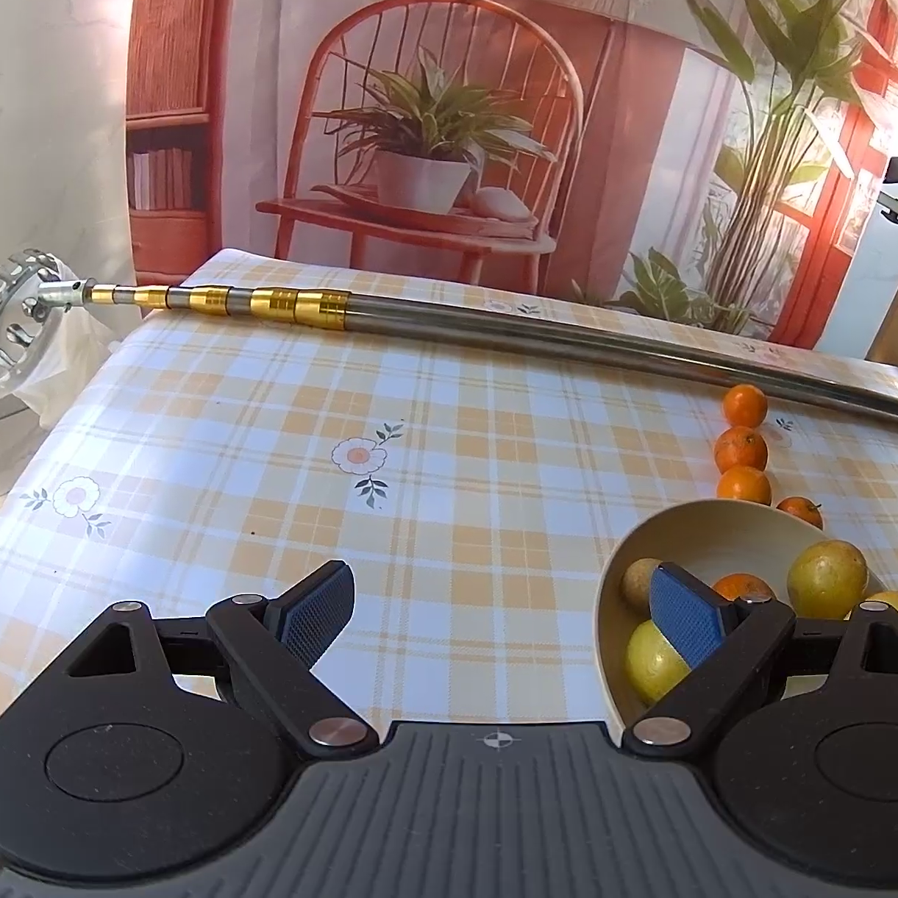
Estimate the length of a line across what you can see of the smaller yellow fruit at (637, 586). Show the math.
Actual size ≈ 2.4 cm
Edge pixels: (633, 609), (643, 558)
Apparent size = √((643 - 633)² + (609 - 558)²) = 52 px
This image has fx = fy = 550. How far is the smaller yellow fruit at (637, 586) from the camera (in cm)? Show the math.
Depth = focal length · actual size / apparent size = 550 · 2.4 / 52 = 25.4 cm
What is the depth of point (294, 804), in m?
0.05
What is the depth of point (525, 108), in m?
0.67
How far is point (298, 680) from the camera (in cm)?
7.0
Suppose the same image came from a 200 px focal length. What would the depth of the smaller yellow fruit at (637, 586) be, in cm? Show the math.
Depth = focal length · actual size / apparent size = 200 · 2.4 / 52 = 9.2 cm
